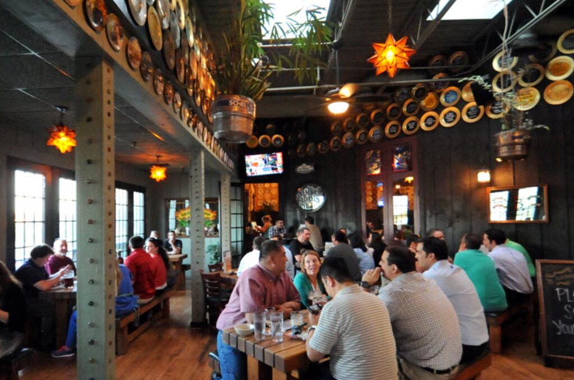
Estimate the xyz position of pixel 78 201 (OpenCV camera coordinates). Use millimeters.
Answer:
(-1312, 73, 2268)

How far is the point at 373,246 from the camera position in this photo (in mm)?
6256

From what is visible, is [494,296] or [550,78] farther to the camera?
[550,78]

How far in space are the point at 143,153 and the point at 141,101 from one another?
445cm

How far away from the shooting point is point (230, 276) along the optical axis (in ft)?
17.3

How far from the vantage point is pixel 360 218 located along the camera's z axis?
9.27m

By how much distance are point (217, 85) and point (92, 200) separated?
4.01ft

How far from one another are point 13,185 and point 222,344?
14.1 ft

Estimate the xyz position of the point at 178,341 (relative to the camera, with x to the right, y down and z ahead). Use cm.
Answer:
(-141, 197, 474)

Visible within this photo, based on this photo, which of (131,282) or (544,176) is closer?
(131,282)

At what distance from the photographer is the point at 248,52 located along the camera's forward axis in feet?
9.36

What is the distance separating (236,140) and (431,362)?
1999 millimetres

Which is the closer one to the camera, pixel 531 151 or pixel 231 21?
pixel 231 21

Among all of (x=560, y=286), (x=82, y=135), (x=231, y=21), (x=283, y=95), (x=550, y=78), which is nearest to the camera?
(x=82, y=135)

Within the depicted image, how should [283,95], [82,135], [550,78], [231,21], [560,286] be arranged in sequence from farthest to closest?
[283,95]
[550,78]
[560,286]
[231,21]
[82,135]

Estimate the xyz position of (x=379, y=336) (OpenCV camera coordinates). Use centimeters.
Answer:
(49, 80, 210)

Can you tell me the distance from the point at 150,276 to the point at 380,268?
321 cm

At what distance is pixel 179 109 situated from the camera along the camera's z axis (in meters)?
4.13

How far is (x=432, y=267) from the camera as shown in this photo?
3.38 metres

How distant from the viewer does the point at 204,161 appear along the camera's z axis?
6.22m

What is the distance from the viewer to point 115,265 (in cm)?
258

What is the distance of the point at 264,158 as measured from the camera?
10642 mm

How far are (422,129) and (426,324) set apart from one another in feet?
20.1
